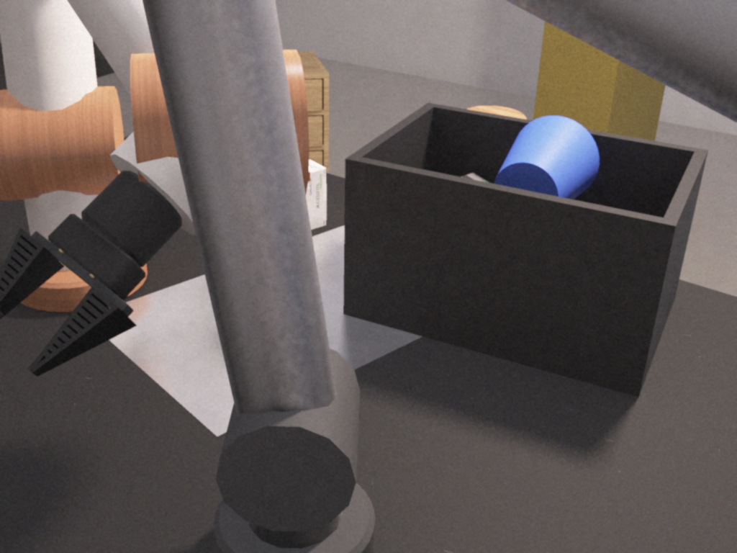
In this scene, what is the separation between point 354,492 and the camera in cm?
61.1

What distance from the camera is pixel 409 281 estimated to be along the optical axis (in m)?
0.834

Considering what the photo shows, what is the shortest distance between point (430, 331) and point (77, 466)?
13.75 inches

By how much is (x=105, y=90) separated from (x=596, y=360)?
53.4 cm

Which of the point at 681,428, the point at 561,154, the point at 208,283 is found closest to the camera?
the point at 208,283

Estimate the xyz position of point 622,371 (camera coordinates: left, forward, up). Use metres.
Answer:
(-0.228, 0.772, -0.085)

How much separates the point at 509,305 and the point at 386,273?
4.94 inches

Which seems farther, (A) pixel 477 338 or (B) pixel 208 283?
(A) pixel 477 338

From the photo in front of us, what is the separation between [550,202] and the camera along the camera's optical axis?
2.408 ft

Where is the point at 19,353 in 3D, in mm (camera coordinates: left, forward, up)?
(329, 813, -73)

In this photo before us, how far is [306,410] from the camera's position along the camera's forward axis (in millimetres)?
513

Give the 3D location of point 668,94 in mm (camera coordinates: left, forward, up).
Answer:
(-1483, 4260, 897)

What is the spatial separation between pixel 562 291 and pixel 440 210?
0.430 feet

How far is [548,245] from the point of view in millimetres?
752

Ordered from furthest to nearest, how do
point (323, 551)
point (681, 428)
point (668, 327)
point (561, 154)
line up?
1. point (668, 327)
2. point (561, 154)
3. point (681, 428)
4. point (323, 551)

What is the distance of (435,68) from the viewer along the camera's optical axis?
486.7 cm

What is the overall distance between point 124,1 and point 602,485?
1.704 ft

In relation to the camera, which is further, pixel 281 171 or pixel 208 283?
pixel 208 283

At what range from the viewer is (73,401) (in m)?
0.751

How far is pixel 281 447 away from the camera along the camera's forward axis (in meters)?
0.505

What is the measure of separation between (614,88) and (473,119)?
1806 mm

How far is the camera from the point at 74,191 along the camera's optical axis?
84.7cm

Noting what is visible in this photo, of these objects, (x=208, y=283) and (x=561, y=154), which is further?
(x=561, y=154)
